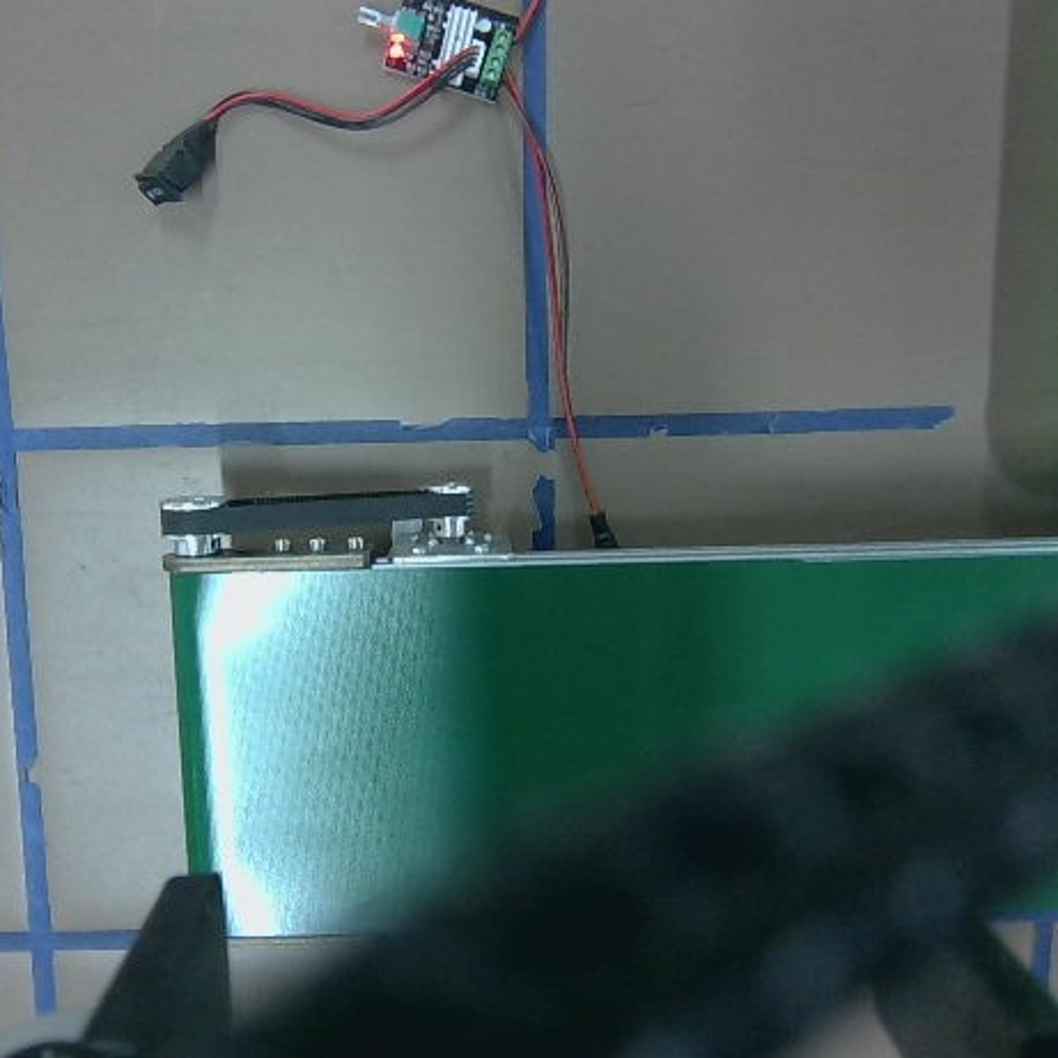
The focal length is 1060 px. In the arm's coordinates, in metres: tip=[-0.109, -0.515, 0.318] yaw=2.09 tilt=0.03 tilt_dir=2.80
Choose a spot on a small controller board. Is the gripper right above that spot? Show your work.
Small controller board: pixel (434, 24)
Spot straight below the gripper: (481, 597)
Gap right in the picture ≈ -0.013 m
Gap up in the picture ≈ 0.235 m
Picture right, in the arm's axes = (cos(yaw), sin(yaw)) = (cos(2.09), sin(2.09)) = (-0.496, 0.868)
Picture up, in the arm's axes = (-sin(yaw), cos(yaw)) = (-0.868, -0.496)
Move = gap right · picture right + gap up · picture up = -0.013 · (-0.496, 0.868) + 0.235 · (-0.868, -0.496) = (-0.198, -0.128) m
New position = tip + move = (-0.109, -0.515) + (-0.198, -0.128) = (-0.307, -0.643) m
Length of the move = √((-0.198)² + (-0.128)²) = 0.236 m
Lined up (within 0.02 m)? 0.236 ≥ 0.02, so no
